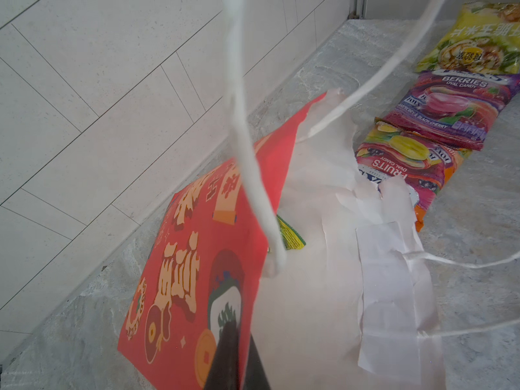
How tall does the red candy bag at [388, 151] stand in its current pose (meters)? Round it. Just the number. 0.04
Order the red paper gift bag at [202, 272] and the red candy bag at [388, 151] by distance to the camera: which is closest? red paper gift bag
